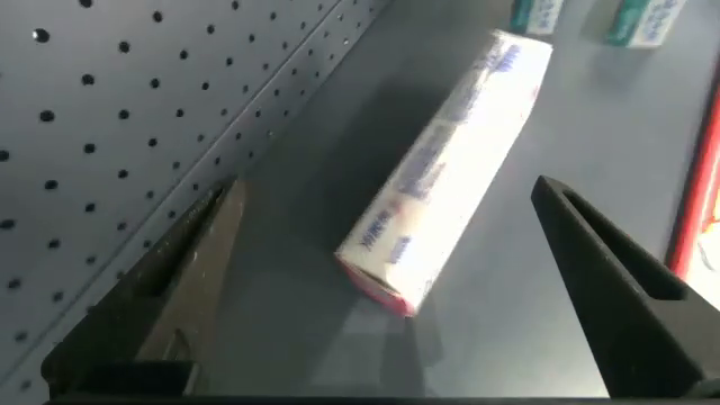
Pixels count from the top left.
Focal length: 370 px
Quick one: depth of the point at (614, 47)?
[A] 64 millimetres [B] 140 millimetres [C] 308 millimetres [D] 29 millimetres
C

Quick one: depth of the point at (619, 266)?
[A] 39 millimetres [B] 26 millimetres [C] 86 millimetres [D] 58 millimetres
C

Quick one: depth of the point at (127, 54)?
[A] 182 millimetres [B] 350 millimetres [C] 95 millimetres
A

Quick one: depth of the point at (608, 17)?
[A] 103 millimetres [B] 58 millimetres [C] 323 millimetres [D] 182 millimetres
C

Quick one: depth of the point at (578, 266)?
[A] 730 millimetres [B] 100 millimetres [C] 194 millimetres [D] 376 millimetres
B

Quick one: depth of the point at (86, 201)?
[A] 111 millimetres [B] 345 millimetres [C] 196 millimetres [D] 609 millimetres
C

